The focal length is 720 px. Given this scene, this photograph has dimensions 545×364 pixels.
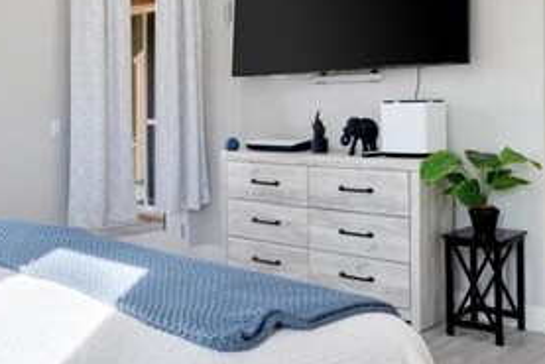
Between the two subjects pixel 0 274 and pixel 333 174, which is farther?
pixel 333 174

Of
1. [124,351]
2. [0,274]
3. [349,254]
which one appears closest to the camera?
[124,351]

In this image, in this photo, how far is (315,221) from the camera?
3.95m

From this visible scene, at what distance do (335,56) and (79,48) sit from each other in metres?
1.51

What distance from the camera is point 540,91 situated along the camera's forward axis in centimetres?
357

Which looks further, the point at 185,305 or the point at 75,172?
the point at 75,172

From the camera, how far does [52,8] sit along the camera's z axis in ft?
13.6

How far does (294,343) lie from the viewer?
1450 mm

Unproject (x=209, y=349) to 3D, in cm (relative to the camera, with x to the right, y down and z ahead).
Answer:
(-12, 30, 138)

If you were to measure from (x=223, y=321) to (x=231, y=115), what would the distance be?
3.60m

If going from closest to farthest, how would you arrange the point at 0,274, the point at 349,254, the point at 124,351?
1. the point at 124,351
2. the point at 0,274
3. the point at 349,254

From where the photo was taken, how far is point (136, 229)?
15.6 feet

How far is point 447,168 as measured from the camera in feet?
11.1

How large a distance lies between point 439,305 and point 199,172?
1.87 m

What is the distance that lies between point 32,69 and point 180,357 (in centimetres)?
315

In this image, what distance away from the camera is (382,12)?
393 centimetres

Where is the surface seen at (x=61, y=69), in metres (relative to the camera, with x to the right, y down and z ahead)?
(-1.26, -0.67, 4.22)

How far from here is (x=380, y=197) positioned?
3.66 meters

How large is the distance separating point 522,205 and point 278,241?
1299mm

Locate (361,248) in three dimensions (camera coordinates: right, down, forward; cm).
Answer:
(44, 33, 377)

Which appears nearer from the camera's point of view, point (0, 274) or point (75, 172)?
point (0, 274)

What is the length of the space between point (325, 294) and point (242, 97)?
3329 millimetres

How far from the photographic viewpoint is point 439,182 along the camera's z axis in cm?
375
